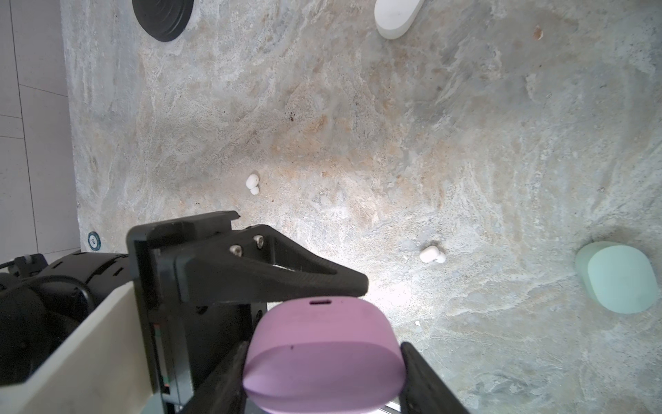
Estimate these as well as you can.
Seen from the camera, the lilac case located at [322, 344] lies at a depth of 7.6cm.
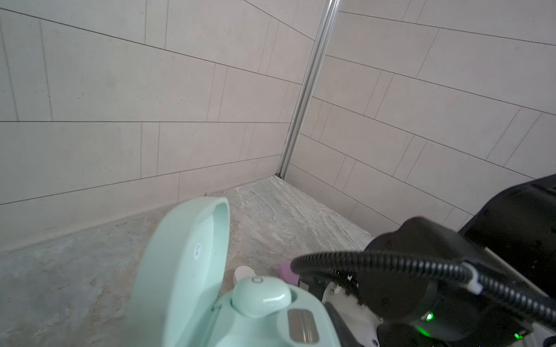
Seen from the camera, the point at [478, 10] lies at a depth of 58.5cm.
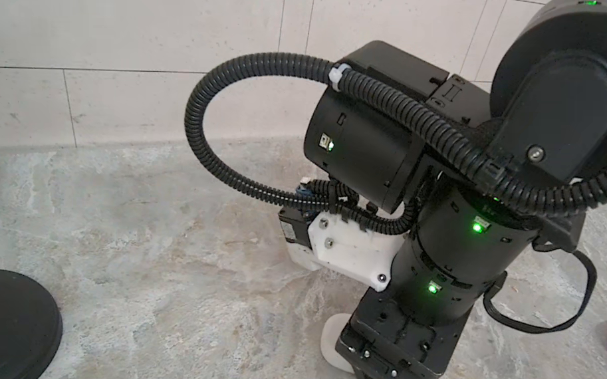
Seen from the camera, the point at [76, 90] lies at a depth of 52.5cm.
